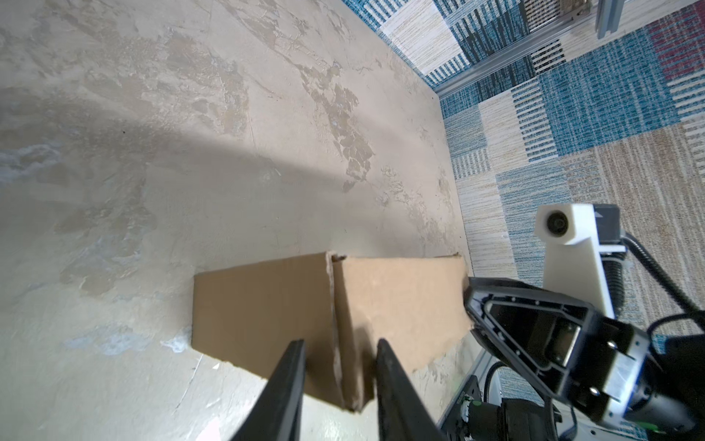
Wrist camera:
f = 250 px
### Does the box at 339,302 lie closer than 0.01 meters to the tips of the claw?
no

